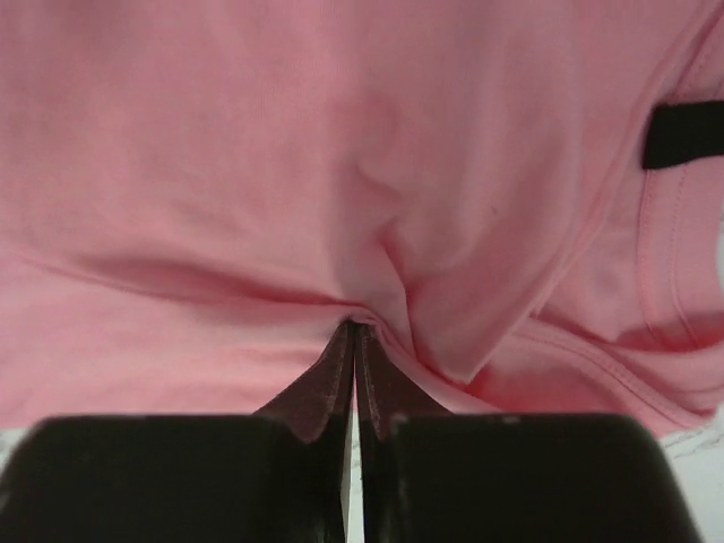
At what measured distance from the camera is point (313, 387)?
0.301ft

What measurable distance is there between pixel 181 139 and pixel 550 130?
0.093 m

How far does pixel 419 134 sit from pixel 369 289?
4.8 centimetres

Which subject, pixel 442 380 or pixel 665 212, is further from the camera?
pixel 442 380

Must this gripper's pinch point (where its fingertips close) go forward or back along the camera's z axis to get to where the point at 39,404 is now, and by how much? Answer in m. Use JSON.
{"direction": "forward", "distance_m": 0.025}

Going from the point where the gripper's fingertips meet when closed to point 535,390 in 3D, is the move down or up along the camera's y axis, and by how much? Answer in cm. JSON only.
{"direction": "down", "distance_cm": 2.3}

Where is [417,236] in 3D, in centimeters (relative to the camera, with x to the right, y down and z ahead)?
(1.7, -1.0, 12.7)

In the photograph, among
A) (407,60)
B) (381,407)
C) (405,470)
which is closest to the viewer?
(405,470)

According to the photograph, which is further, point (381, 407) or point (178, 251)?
point (178, 251)

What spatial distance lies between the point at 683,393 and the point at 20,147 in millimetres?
228

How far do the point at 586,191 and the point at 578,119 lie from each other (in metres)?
0.021

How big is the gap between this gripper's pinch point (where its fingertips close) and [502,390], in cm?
6.2

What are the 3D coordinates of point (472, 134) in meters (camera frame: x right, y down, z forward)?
(0.028, -0.035, 0.111)

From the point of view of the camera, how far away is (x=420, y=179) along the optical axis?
4.63 inches

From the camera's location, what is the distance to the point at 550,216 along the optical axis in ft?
0.400

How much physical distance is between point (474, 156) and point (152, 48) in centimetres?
8.2

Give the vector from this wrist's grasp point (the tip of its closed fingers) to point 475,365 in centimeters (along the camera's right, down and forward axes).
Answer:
(4.2, 1.1, 0.3)

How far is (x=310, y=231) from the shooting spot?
0.123 m

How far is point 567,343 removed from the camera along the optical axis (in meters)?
0.150

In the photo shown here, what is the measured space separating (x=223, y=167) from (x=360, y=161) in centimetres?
3.6

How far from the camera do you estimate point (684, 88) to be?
10.3cm

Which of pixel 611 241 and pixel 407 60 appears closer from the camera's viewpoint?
pixel 407 60

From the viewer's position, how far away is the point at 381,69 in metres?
0.104

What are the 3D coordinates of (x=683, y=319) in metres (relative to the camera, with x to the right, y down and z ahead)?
(0.107, 0.015, 0.144)

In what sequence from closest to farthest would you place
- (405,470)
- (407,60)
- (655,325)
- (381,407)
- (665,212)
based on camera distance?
1. (405,470)
2. (381,407)
3. (407,60)
4. (665,212)
5. (655,325)

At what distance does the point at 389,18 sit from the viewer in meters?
0.097

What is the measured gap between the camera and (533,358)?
0.514ft
